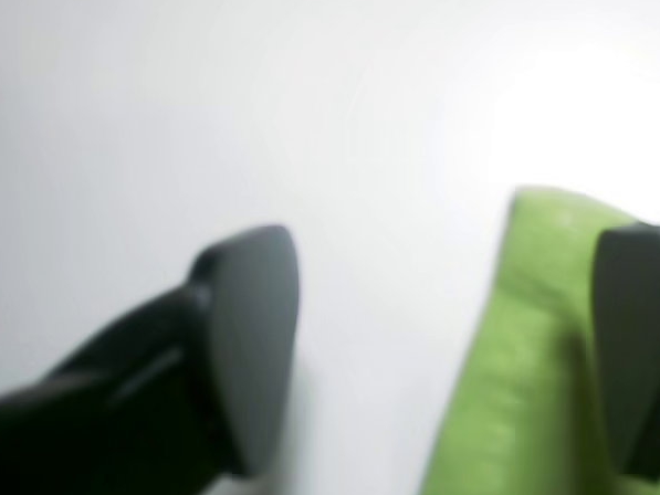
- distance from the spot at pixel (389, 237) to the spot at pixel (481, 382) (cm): 4.6
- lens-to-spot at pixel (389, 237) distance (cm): 16.2
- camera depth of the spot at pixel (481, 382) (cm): 14.1
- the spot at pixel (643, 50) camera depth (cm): 15.4
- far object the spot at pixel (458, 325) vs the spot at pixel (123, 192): spot at pixel (123, 192)
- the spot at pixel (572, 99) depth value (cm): 15.7
